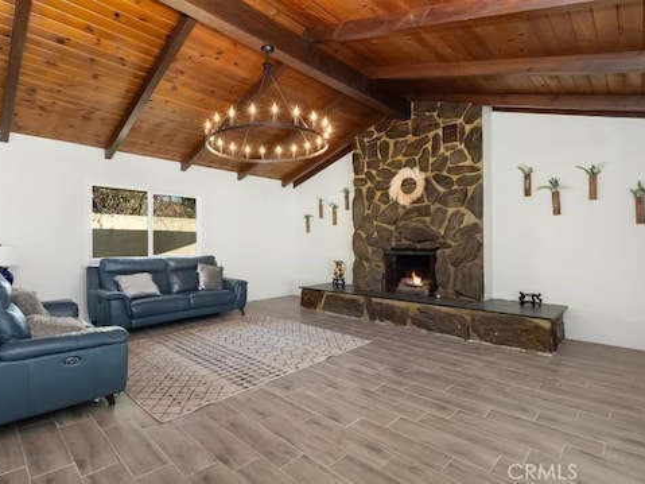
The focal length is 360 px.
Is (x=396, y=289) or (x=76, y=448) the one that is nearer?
(x=76, y=448)

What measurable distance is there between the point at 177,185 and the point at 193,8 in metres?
3.87

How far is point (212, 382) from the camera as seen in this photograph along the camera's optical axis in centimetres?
318

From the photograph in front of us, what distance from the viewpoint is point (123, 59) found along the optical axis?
382 centimetres

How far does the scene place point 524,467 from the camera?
2.18 m

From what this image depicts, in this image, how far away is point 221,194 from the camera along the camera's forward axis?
280 inches

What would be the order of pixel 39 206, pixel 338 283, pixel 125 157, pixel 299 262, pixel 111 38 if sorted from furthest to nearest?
pixel 299 262 → pixel 338 283 → pixel 125 157 → pixel 39 206 → pixel 111 38

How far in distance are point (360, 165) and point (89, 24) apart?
4536 mm

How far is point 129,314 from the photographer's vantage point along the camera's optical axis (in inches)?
181

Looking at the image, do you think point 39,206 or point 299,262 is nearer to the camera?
point 39,206

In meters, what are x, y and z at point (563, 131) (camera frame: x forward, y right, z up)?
(5.03, 3.05, 1.42)

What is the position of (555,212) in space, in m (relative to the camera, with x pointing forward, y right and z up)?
(5.08, 2.99, 0.38)

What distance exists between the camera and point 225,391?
118 inches

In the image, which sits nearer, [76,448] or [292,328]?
[76,448]

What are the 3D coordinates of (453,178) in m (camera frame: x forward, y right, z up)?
(5.59, 1.89, 0.93)

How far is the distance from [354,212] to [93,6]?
4743 mm

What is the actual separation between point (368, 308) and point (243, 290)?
81.5 inches

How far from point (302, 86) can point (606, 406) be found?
4.81m

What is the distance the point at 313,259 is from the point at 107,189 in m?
4.26

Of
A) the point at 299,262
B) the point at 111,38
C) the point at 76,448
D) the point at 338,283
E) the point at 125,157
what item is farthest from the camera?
the point at 299,262

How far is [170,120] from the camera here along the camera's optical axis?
5.12m

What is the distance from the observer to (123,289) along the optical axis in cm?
482

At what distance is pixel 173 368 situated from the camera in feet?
11.4
